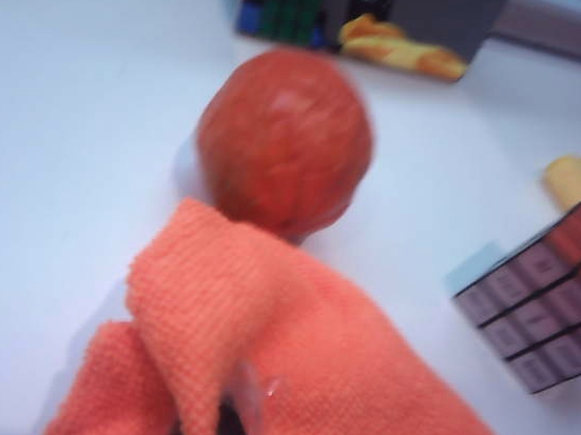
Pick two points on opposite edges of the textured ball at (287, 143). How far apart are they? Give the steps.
True size: about 6.6 cm
Endpoints: (209, 104), (360, 179)
Size in pixels = sqrt((360 - 209)^2 + (179 - 104)^2) = 169 px
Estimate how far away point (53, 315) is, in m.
0.167
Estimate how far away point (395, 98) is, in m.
0.338
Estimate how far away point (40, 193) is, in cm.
19.2
